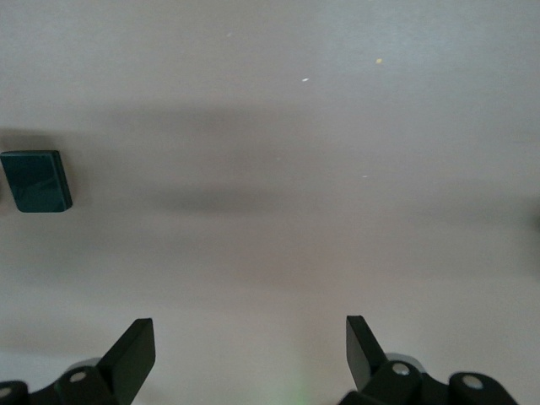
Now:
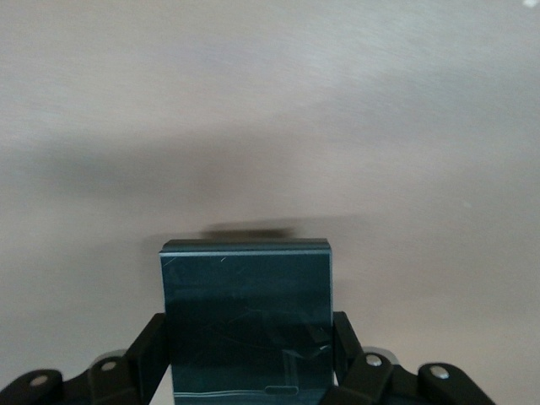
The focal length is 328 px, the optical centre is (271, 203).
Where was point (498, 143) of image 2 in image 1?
[293, 132]
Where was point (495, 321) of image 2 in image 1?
[292, 213]
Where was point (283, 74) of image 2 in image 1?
[207, 88]
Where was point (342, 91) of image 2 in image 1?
[229, 98]
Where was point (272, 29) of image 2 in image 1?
[204, 71]
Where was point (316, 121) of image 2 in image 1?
[218, 108]
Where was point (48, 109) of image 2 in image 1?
[121, 85]
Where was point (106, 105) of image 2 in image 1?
[141, 88]
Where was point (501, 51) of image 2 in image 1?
[294, 94]
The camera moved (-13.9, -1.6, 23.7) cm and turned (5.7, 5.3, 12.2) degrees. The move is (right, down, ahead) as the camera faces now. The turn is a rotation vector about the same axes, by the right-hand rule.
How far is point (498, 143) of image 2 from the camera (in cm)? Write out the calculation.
Same point in image 1: (293, 132)
Lens distortion: small
With the camera's turn undone = (293, 132) rotated by (-5.7, -5.3, -12.2) degrees = (251, 166)
Shift in x = 251 − 498 = -247 px
Pixels from centre = 251 − 271 = -20 px
Depth = (focal length × move right − pixels from centre × move ahead) / shift = (328 × (-13.9) − (-20) × 23.7) / (-247) = (-4559.2 − (-474)) / (-247) = -4085.2 / (-247) = 16.5 cm
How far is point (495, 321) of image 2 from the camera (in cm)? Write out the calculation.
Same point in image 1: (292, 213)
Lens distortion: small
With the camera's turn undone = (292, 213) rotated by (-5.7, -5.3, -12.2) degrees = (267, 244)
Shift in x = 267 − 495 = -228 px
Pixels from centre = 267 − 271 = -4 px
Depth = (focal length × move right − pixels from centre × move ahead) / shift = (328 × (-13.9) − (-4) × 23.7) / (-228) = (-4559.2 − (-94.8)) / (-228) = -4464.4 / (-228) = 19.6 cm
